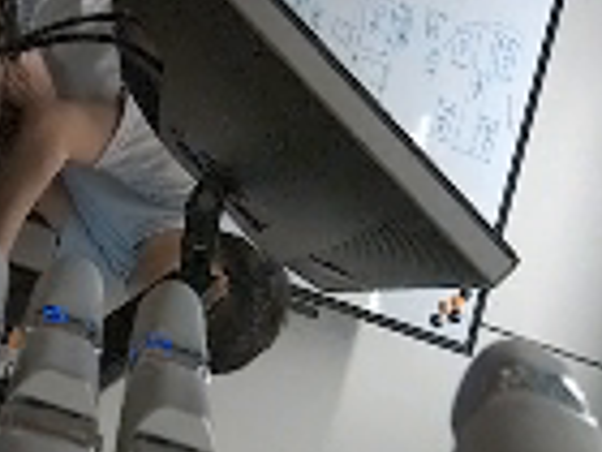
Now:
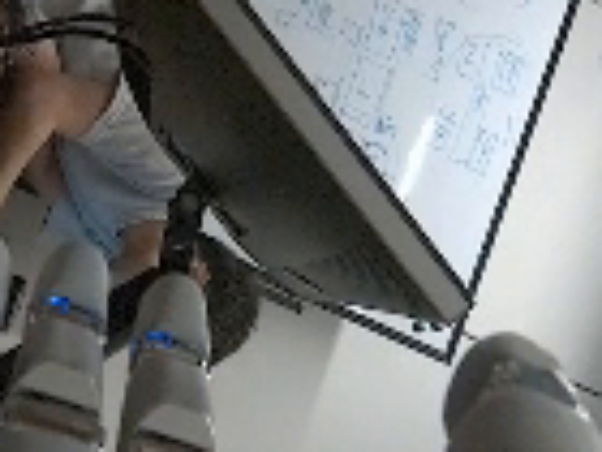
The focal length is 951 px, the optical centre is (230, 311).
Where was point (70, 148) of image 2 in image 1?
[83, 174]
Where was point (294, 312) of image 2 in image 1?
[312, 318]
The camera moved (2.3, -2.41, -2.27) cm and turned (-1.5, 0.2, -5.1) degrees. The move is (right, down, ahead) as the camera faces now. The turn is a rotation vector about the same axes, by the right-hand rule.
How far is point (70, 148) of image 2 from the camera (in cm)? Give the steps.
In image 1: (83, 174)
Lens distortion: small, but non-square pixels can throw off triangulation
Estimated depth ≈ 156.4 cm
